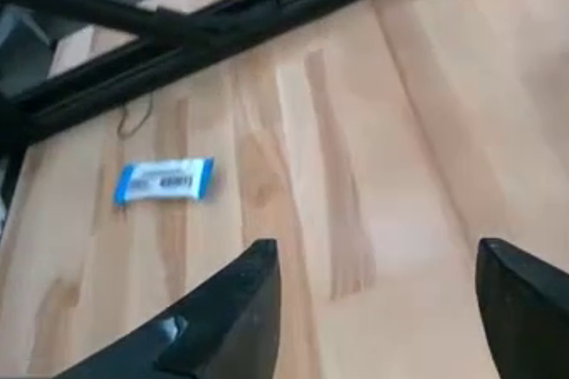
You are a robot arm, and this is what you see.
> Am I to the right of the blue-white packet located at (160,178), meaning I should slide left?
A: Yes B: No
A: Yes
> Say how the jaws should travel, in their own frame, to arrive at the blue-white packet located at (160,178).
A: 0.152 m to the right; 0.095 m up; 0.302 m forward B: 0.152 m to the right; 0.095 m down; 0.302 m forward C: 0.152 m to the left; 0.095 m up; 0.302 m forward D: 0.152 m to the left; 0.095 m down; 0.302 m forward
D: 0.152 m to the left; 0.095 m down; 0.302 m forward
